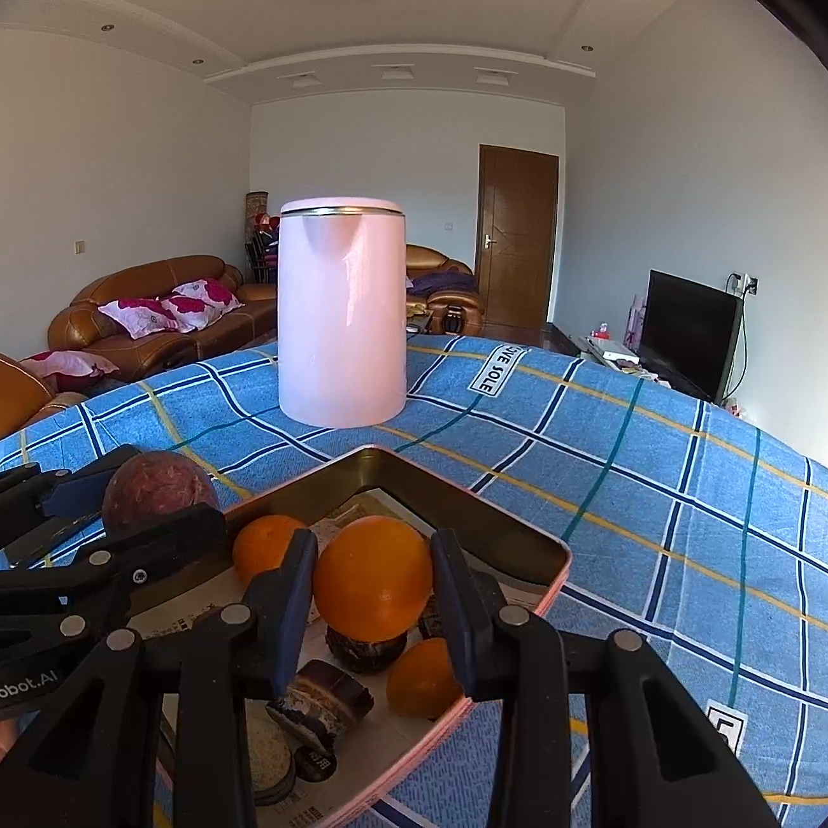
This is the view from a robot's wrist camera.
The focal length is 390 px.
If the arm's fingers were set just wide enough for the tall pale pink kettle, would they be too narrow for the orange near <374, 573>? Format: JSON -> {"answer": "no"}
Which of the tall pale pink kettle or the orange near <374, 573> would leave more free room in a box after being packed? Format: JSON -> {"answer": "the orange"}
In 'the tall pale pink kettle is ___ the camera than the orange near <374, 573>', which phrase, closer to or farther from, would make the sentence right? Format: JSON -> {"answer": "farther from"}
If they were exactly equal in size, which would fill less of the frame: the tall pale pink kettle or the orange near <374, 573>? Format: JSON -> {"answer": "the tall pale pink kettle"}
